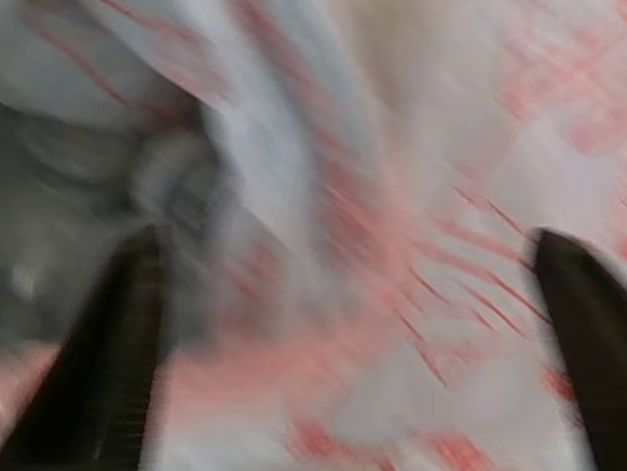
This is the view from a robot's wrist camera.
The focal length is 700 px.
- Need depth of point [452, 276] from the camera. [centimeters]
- Estimated at 41.7 centimeters.
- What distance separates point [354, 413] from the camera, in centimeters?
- 42.8 centimeters.
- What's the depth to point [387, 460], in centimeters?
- Its depth is about 49.7 centimeters.
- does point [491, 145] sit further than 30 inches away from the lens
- no
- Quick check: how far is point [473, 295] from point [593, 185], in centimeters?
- approx 9.8 centimeters
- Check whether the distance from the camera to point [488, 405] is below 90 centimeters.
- yes
